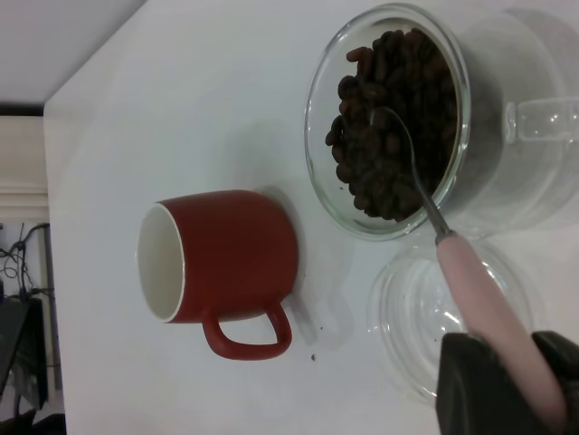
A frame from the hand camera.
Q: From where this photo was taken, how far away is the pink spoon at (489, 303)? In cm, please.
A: 13 cm
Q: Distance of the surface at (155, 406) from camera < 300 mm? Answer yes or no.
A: No
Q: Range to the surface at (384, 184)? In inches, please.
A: 9 in
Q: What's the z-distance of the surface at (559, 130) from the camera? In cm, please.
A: 24 cm
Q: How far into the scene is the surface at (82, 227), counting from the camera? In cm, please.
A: 79 cm
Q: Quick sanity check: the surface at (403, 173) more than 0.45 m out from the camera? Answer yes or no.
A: No
